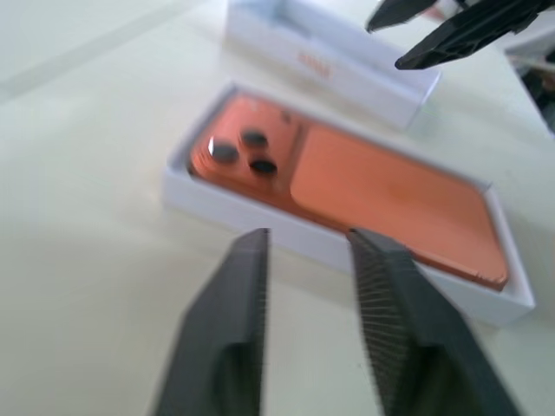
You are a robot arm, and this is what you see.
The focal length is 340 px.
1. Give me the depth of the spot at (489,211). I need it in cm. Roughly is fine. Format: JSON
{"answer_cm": 19}
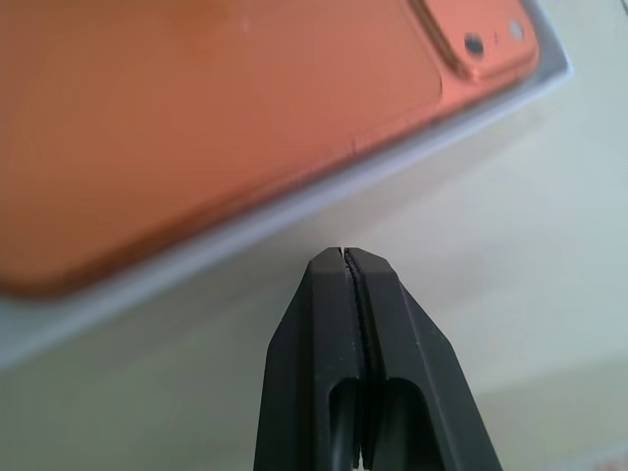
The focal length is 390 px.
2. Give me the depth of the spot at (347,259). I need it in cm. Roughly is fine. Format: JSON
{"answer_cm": 8}
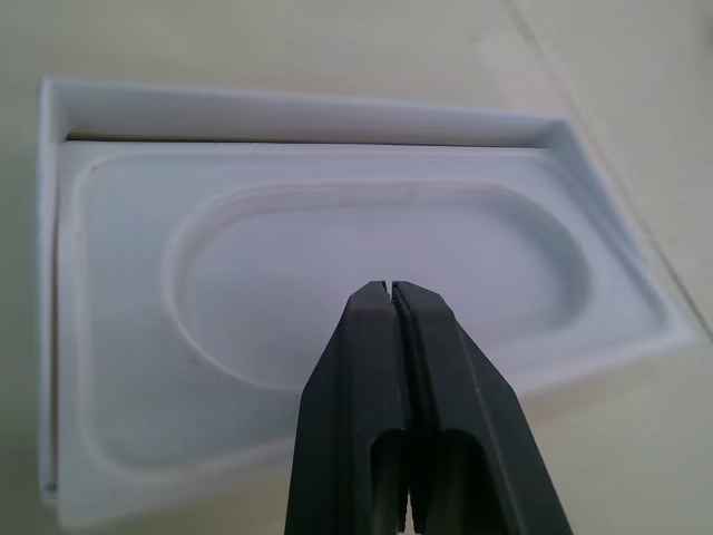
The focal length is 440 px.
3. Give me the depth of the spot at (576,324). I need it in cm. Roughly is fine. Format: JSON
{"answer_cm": 14}
